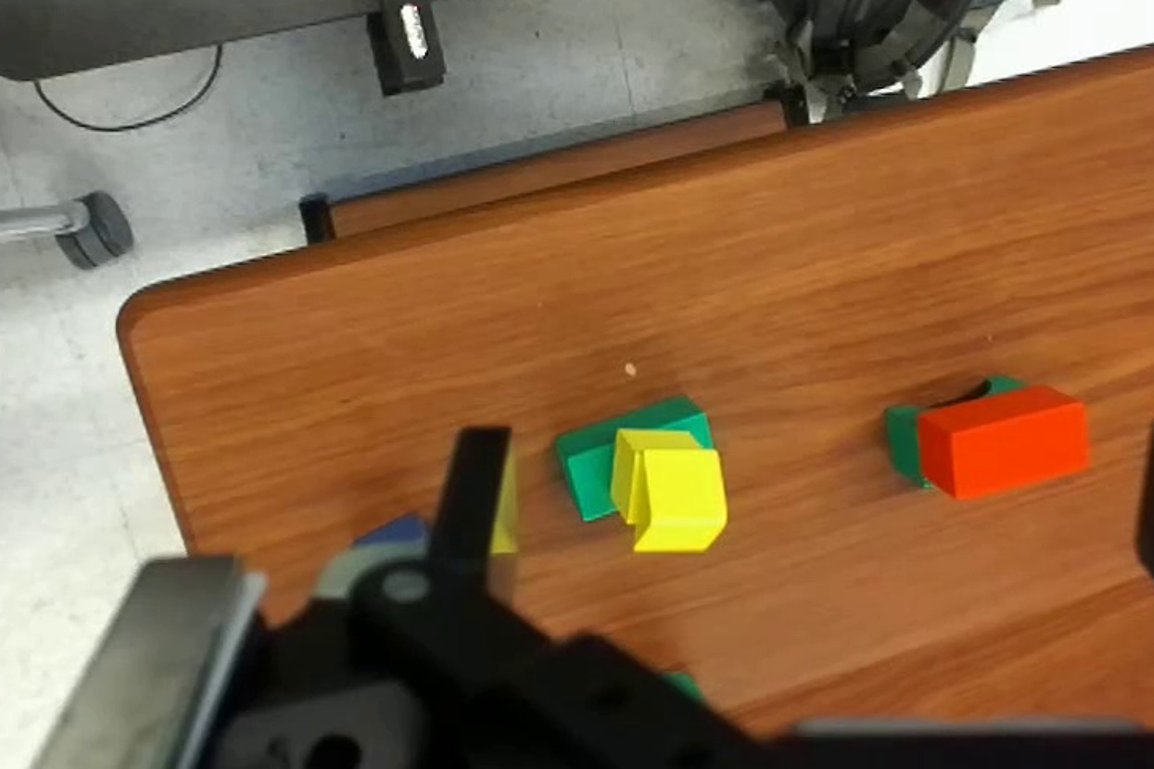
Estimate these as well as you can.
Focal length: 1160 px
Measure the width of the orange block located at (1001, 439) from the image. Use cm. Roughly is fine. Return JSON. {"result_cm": 4}
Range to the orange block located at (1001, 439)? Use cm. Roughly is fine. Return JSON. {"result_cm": 49}
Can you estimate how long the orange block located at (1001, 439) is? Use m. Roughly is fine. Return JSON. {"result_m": 0.07}
